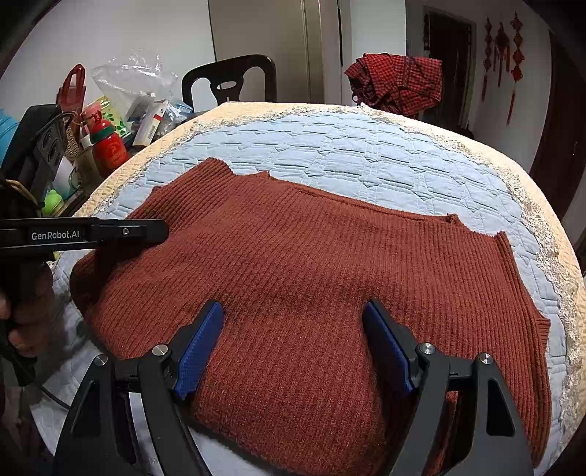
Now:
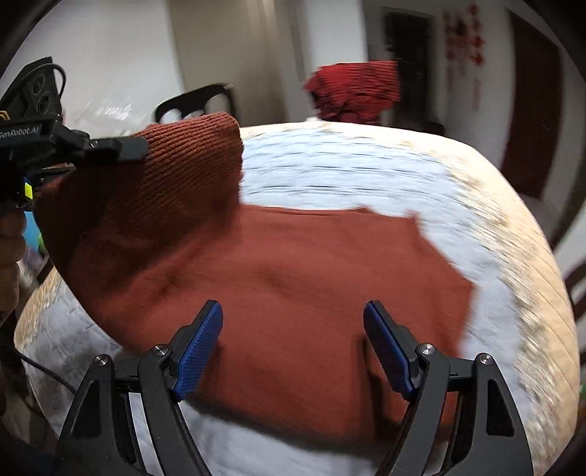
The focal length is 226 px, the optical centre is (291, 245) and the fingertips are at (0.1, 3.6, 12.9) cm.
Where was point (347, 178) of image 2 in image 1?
[417, 177]
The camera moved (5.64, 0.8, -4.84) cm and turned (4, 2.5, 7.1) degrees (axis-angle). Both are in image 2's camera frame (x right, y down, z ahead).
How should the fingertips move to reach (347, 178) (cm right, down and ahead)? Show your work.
Match in image 1: (417, 177)
Lens distortion: too large to triangulate
Depth by eye: about 29.1 cm
Right of the camera: about 7.7 cm
Down from the camera: about -9.1 cm
Offset = (right, down, depth) - fingertips = (7.7, -9.1, 29.1) - (0.1, 3.6, 12.9) = (7.6, -12.7, 16.2) cm
Between the fingers? no
